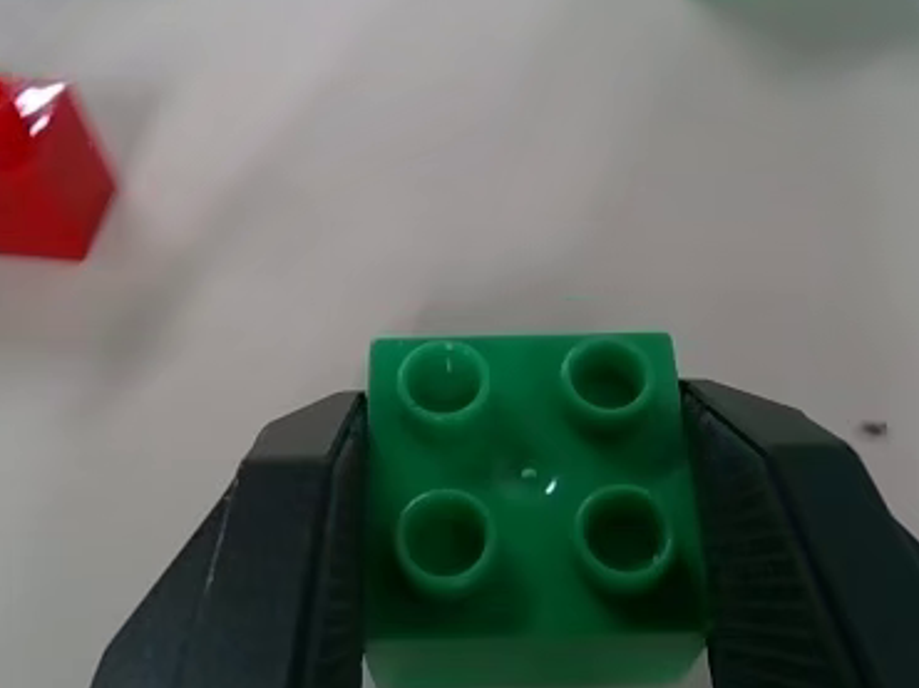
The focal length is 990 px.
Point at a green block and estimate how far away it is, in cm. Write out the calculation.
Pixel: (532, 512)
Edge pixels: (530, 337), (536, 687)
Apparent size = √((536 − 530)² + (687 − 337)²) = 350 px
Actual size ≈ 3.5 cm
Distance from the camera = focal length × actual size ÷ apparent size = 990 × 3.5 ÷ 350 = 9.9 cm
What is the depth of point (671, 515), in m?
0.090
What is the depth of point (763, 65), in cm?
16.0
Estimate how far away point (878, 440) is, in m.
0.120
